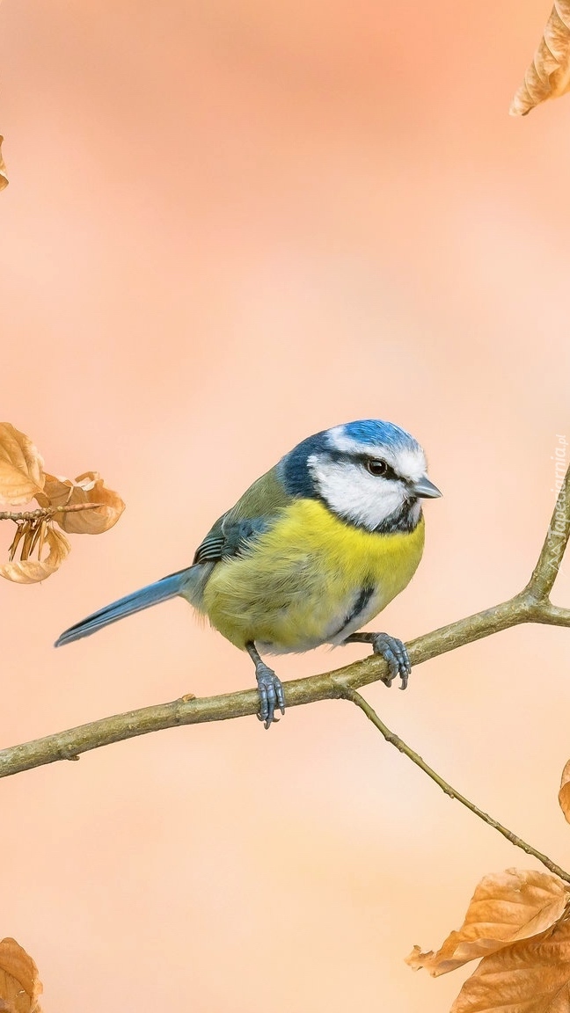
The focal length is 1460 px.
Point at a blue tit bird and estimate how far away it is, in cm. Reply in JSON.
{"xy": [305, 552], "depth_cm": 37.6}
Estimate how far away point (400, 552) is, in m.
0.376
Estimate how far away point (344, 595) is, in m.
0.373
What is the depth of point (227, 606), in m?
0.392
